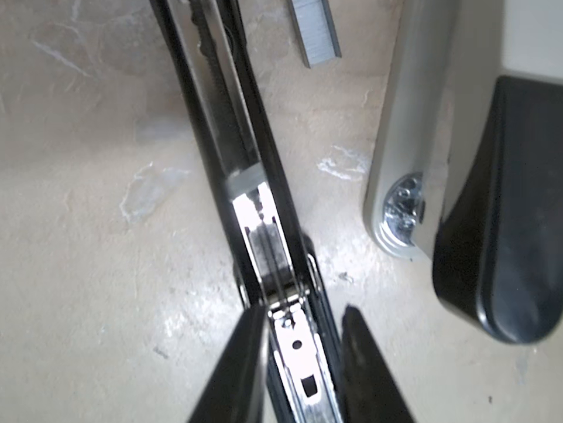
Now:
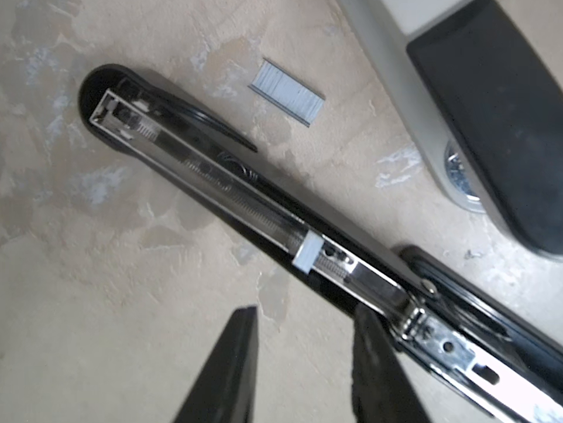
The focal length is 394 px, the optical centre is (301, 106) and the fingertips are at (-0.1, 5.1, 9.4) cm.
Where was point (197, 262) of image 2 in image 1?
[88, 103]
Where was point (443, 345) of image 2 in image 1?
[293, 342]
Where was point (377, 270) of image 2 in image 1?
[284, 240]
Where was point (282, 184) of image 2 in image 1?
[261, 99]
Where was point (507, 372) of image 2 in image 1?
[324, 392]
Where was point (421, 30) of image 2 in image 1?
[519, 74]
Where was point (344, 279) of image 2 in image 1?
[245, 228]
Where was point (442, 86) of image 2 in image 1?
[508, 133]
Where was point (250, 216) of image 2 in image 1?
[206, 104]
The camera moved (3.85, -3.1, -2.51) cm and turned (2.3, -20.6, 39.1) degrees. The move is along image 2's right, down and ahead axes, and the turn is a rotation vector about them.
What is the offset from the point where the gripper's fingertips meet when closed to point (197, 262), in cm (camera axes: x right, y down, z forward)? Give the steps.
Match in image 1: (88, 103)
Lens distortion: small
With the camera's turn undone = (88, 103) rotated by (-2.3, 20.6, -39.1) degrees = (282, 195)
Shift in x = 282 - 197 = 85 px
Pixels from centre = 282 - 301 = -19 px
Depth = (focal length × move right - pixels from centre × move ahead) / shift = (394 × 3.85 - (-19) × (-2.51)) / 85 = (1516.9 - 47.69) / 85 = 1469.21 / 85 = 17.3 cm
Right of the camera ≈ -4.6 cm
Down from the camera ≈ 6.4 cm
From the fingertips = (right, down, depth) - fingertips = (-4.6, 6.4, 17.3) - (-0.1, 5.1, 9.4) = (-4.5, 1.3, 7.9) cm
Between the fingers? no
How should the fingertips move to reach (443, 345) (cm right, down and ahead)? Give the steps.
Match in image 1: (293, 342)
Lens distortion: small
With the camera's turn undone = (293, 342) rotated by (-2.3, 20.6, -39.1) degrees = (619, 290)
Shift in x = 619 - 443 = 176 px
Pixels from centre = 619 - 301 = 318 px
Depth = (focal length × move right - pixels from centre × move ahead) / shift = (394 × 3.85 - 318 × (-2.51)) / 176 = (1516.9 - (-798.18)) / 176 = 2315.08 / 176 = 13.2 cm
Right of the camera ≈ 4.8 cm
Down from the camera ≈ 7.5 cm
From the fingertips = (right, down, depth) - fingertips = (4.8, 7.5, 13.2) - (-0.1, 5.1, 9.4) = (4.9, 2.4, 3.8) cm
Between the fingers? no
